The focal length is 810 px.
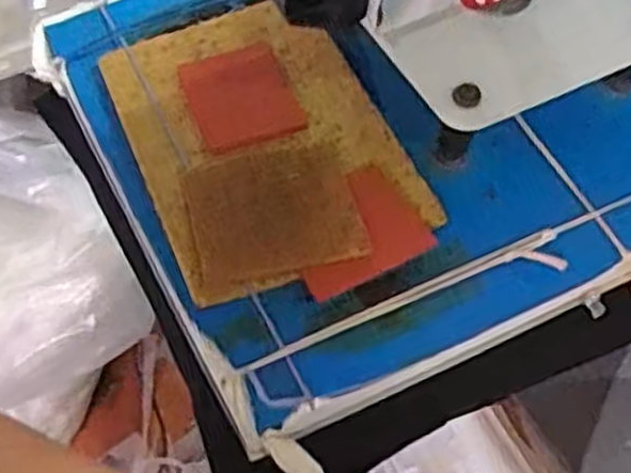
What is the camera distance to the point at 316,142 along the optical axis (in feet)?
2.042

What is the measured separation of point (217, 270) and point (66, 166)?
632 millimetres

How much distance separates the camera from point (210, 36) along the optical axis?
699 millimetres

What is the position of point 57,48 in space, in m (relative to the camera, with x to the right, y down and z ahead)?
(-0.229, -0.168, 0.700)

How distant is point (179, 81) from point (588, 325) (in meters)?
0.366

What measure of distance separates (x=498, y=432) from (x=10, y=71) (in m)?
0.701

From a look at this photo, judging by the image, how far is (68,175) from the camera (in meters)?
1.119

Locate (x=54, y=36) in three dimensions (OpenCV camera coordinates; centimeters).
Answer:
(-23.3, -18.0, 70.7)

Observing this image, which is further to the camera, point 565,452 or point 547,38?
point 565,452

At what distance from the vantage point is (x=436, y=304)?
22.51 inches

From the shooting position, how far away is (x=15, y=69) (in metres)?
0.976

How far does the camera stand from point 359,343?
1.834ft

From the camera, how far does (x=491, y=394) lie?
24.57 inches

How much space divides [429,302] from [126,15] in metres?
0.380

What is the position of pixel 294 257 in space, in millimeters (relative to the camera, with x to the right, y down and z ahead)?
(-15, 14, 555)

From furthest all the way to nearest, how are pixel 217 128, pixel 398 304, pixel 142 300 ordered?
pixel 142 300, pixel 217 128, pixel 398 304

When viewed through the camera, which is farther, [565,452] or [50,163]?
[50,163]

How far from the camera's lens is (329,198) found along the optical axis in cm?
58.5

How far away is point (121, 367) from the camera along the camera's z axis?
1.625 m

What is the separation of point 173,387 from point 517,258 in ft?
3.735

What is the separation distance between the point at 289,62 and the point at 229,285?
0.739 feet

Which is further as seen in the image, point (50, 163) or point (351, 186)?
point (50, 163)

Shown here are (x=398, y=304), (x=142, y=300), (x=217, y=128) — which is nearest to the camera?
(x=398, y=304)
